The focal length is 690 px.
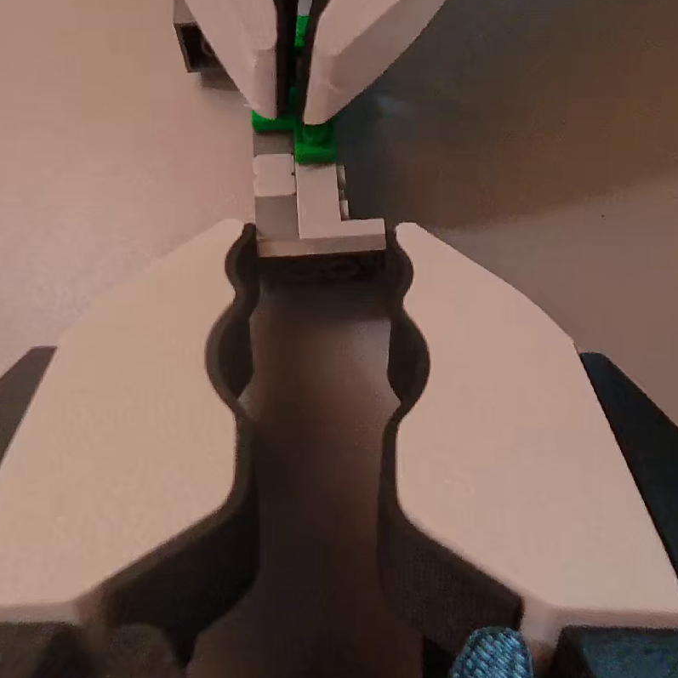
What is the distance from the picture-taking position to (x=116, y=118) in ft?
0.529

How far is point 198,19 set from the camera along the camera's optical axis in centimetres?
11.0

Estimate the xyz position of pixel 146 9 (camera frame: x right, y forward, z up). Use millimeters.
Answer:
(-49, 167, 85)

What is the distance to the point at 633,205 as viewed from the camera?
0.147 metres

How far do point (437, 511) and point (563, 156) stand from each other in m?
0.105

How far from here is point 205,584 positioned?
73 millimetres

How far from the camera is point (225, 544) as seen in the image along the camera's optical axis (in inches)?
2.84

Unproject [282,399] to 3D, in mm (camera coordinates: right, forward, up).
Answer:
(-12, 145, -12)

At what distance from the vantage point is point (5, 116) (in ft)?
0.538

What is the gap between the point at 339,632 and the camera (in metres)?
0.135

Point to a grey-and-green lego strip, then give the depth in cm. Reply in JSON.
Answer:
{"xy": [299, 181], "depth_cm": 13.0}

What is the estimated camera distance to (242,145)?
0.517ft
